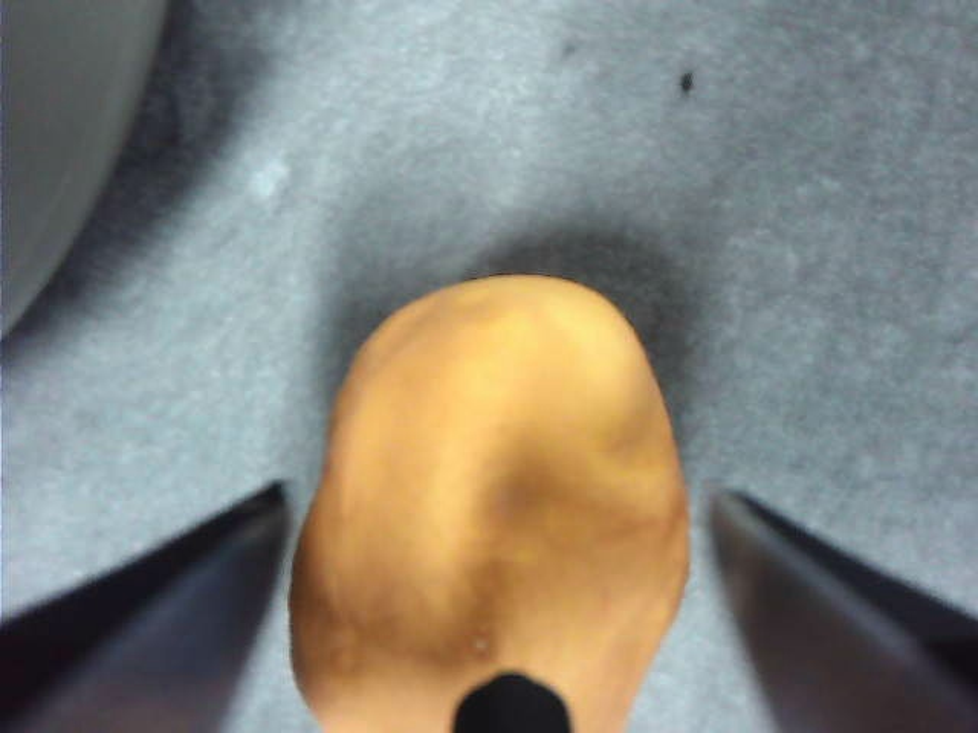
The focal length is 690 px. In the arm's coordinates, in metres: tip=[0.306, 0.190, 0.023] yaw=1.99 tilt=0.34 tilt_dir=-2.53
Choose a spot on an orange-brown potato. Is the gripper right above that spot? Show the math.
Orange-brown potato: at (497, 527)
Spot straight below the gripper: (500, 497)
Offset right in the image ≈ 0.002 m
Offset up in the image ≈ 0.007 m, ignoring height (the point only appears below the landing spot because of the viewpoint)
Image right, in the arm's axes = (cos(yaw), sin(yaw)) = (cos(1.99), sin(1.99)) = (-0.407, 0.913)
Image up, in the arm's axes = (-sin(yaw), cos(yaw)) = (-0.913, -0.407)
Move = offset right × image right + offset up × image up = 0.002 × (-0.407, 0.913) + 0.007 × (-0.913, -0.407) = (-0.007, -0.001) m
Goal = tip + move = (0.306, 0.190) + (-0.007, -0.001) = (0.299, 0.189) m
Length of the move = √((-0.007)² + (-0.001)²) = 0.007 m
Lined up (within 0.02 m)? 0.007 < 0.02, so yes
